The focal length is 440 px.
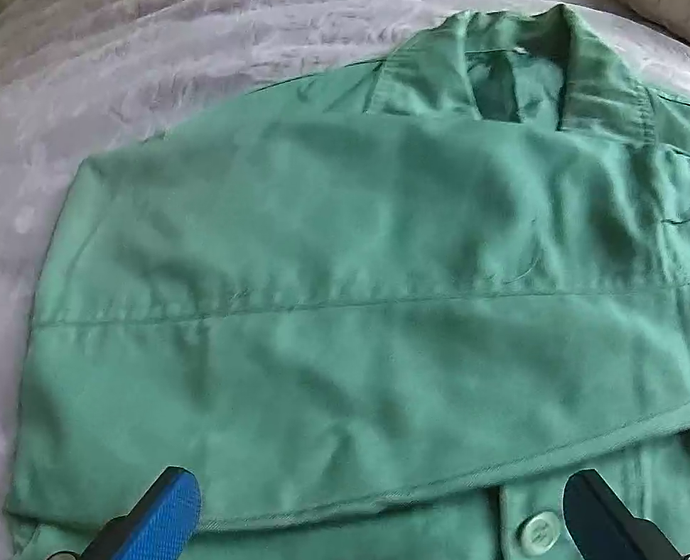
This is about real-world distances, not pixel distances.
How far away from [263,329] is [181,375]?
0.135ft

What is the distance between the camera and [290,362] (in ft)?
0.567

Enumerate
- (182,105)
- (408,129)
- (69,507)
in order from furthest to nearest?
(182,105), (408,129), (69,507)

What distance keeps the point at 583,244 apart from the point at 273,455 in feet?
0.545

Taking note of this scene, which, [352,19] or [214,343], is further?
[352,19]

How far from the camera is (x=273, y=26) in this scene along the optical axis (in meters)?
0.355

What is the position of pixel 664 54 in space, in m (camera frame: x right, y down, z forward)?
(0.324, -0.259, 0.329)

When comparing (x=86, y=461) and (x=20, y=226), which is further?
(x=20, y=226)

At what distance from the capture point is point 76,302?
20.1cm

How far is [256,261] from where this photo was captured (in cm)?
19.8

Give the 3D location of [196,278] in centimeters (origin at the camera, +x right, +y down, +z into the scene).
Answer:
(-6.9, -0.2, 19.8)

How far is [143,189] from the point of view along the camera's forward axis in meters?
0.233

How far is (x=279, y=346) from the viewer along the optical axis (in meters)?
0.176

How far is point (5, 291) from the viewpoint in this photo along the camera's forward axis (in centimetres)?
23.5

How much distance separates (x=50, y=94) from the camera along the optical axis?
356 mm

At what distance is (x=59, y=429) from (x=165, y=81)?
28.7cm

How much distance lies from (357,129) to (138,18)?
1.368 ft

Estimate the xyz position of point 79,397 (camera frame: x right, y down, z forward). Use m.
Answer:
(-0.124, 0.049, 0.171)

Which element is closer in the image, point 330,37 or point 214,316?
point 214,316

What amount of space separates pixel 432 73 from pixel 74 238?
0.251 meters

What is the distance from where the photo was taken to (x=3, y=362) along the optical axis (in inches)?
8.24

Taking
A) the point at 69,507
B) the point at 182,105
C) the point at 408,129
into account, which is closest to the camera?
the point at 69,507

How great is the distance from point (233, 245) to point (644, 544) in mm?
194
